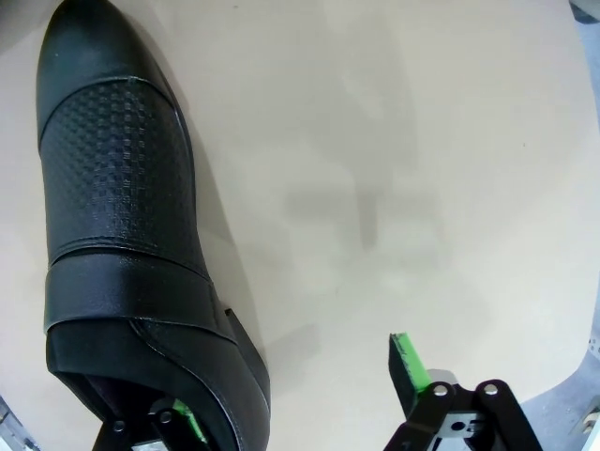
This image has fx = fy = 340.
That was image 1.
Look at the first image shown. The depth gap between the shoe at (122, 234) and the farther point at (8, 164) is 63 millimeters.
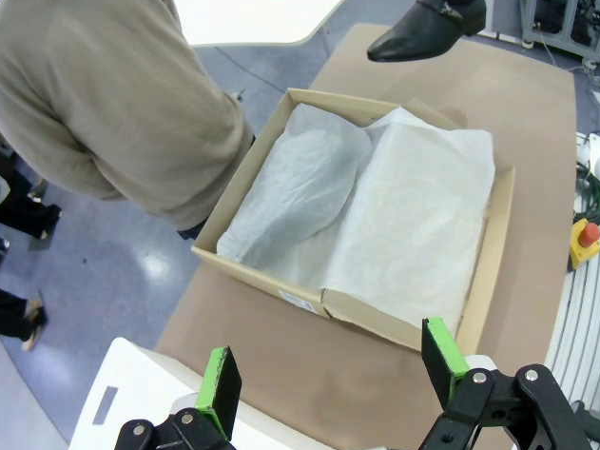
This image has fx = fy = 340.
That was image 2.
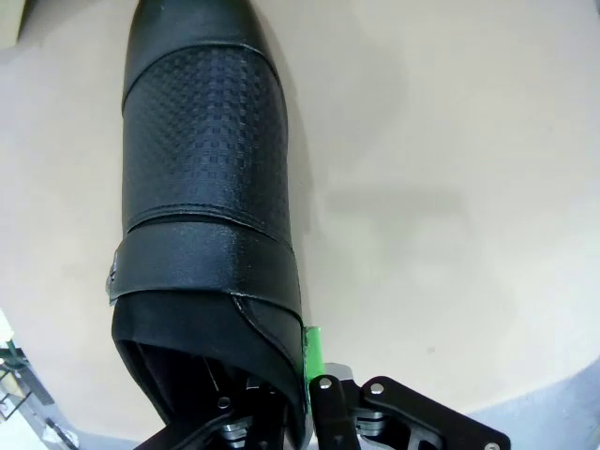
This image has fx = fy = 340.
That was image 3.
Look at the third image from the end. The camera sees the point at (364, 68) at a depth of 159 millimeters.
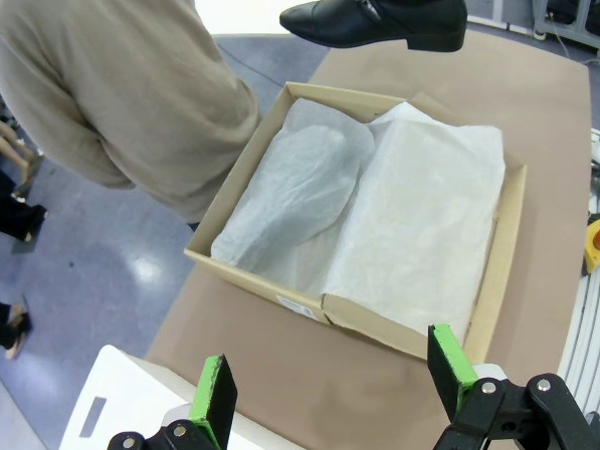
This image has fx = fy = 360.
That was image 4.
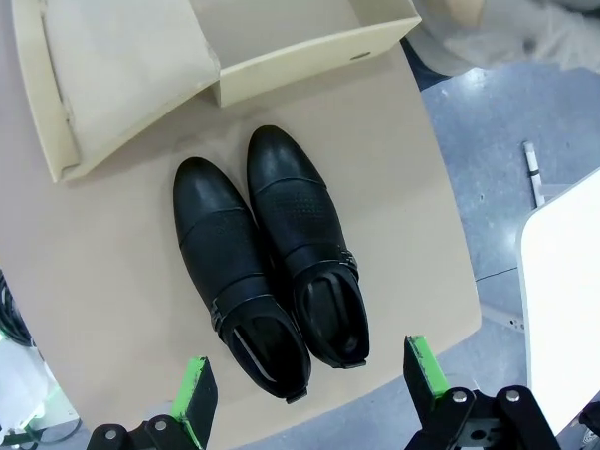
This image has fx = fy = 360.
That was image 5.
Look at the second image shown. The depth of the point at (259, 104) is 2091 millimeters.
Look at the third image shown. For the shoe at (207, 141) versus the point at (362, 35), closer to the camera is the shoe at (207, 141).
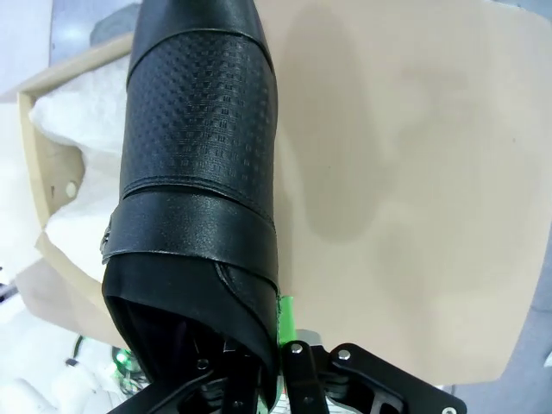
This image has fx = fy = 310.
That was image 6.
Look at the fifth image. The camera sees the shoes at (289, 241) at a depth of 346 millimeters.
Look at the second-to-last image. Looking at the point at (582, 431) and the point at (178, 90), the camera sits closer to the point at (178, 90).
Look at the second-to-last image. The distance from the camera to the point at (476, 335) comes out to 1542 millimeters.
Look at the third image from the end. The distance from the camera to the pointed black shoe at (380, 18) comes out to 387 millimeters.
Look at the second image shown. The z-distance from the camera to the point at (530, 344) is 411 millimeters.
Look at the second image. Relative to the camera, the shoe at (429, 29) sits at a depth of 472 millimeters.
